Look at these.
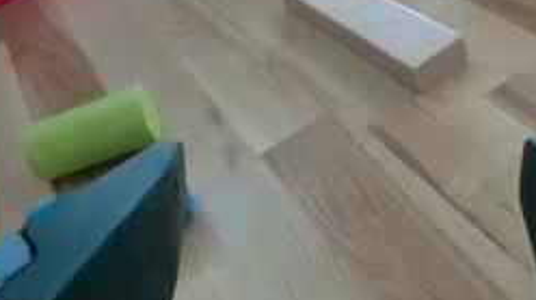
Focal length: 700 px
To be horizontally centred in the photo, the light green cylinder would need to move right.
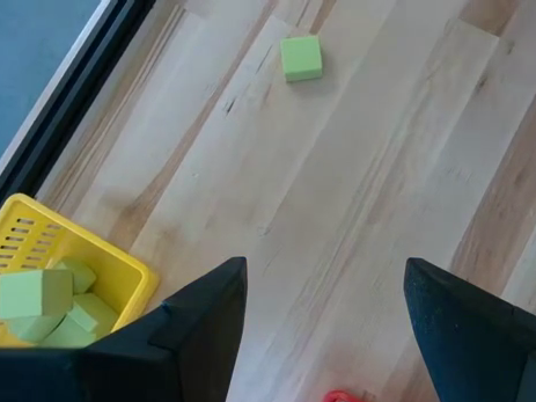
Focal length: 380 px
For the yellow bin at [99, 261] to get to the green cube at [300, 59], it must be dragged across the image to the right.
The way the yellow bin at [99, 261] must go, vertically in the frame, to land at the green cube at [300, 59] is up.
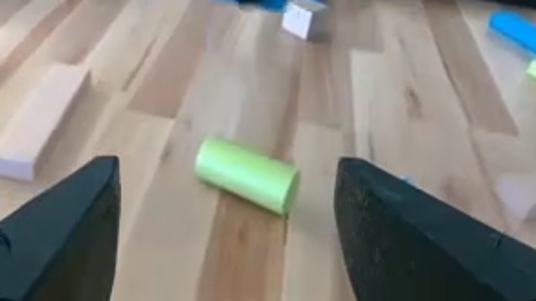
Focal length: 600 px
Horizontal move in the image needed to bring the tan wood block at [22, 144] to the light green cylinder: right.
